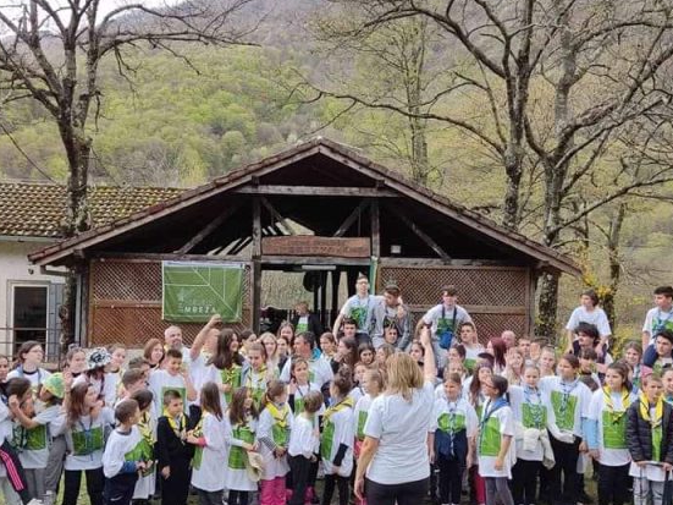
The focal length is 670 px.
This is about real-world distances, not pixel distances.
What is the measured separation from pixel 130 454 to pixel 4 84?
33.6 feet

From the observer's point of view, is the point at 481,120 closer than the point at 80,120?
No

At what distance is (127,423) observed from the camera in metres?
5.48

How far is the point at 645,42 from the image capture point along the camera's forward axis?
50.0 ft

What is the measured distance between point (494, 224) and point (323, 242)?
2.67 metres

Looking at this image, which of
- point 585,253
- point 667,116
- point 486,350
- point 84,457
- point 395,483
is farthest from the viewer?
point 585,253

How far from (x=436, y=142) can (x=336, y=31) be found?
1056 cm

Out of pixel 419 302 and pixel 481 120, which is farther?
pixel 481 120

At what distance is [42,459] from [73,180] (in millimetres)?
8901

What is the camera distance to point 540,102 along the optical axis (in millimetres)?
22169

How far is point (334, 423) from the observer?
632 cm

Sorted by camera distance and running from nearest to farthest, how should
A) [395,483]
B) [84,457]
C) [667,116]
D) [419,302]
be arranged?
[395,483] → [84,457] → [419,302] → [667,116]

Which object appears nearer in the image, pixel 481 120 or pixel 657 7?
pixel 657 7

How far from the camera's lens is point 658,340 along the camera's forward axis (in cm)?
717

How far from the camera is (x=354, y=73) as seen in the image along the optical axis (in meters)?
24.2

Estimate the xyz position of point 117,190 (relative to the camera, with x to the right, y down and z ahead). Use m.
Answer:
(-6.17, -1.75, 18.83)

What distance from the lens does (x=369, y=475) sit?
14.6 feet

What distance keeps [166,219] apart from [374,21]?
6.50 metres

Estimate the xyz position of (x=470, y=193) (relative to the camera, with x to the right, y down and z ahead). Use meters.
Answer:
(4.66, -2.02, 23.50)

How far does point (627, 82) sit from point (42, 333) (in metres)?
14.9

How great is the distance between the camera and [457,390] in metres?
6.51

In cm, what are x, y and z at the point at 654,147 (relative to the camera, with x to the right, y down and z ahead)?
(807, -266, 1739)

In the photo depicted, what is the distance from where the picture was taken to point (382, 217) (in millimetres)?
12266
